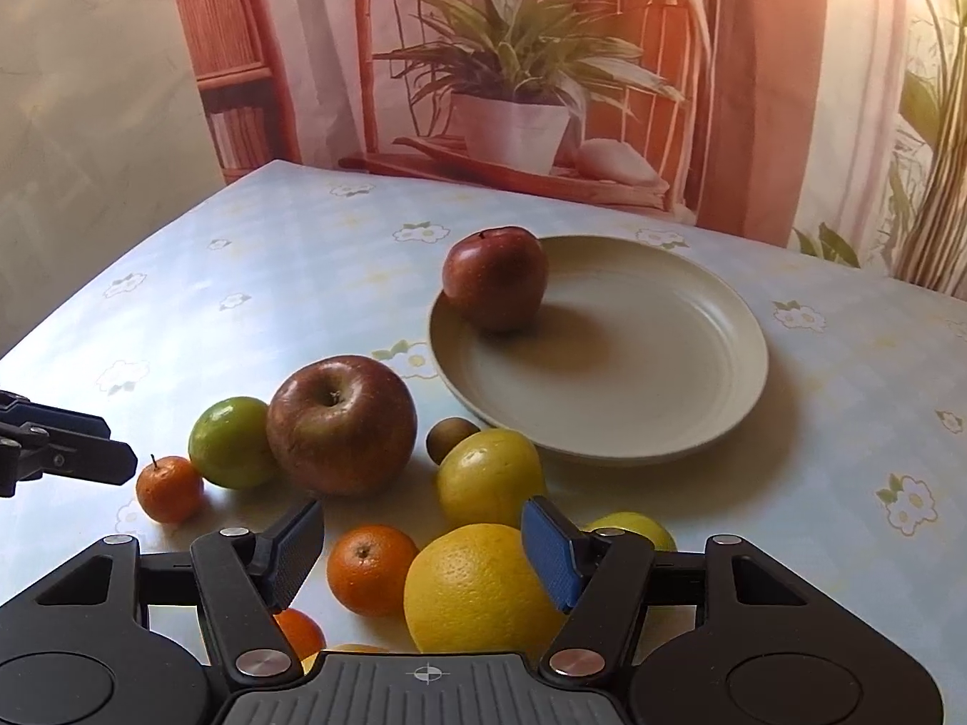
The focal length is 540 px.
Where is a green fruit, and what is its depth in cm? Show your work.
Pixel: (230, 451)
Edges: (223, 400), (236, 488)
Apparent size = √((236 − 223)² + (488 − 400)²) = 89 px
Actual size ≈ 4.2 cm
Depth = focal length × actual size ÷ apparent size = 540 × 4.2 ÷ 89 = 25.5 cm
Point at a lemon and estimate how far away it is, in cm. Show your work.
Pixel: (491, 474)
Edges: (436, 476), (543, 478)
Apparent size = √((543 − 436)² + (478 − 476)²) = 107 px
Actual size ≈ 4.3 cm
Depth = focal length × actual size ÷ apparent size = 540 × 4.3 ÷ 107 = 21.7 cm
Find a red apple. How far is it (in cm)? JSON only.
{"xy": [340, 419], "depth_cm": 21.3}
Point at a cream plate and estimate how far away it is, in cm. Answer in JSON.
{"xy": [642, 357], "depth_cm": 28.9}
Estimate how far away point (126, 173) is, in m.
0.90
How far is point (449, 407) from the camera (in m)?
0.29
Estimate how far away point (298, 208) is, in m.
0.50
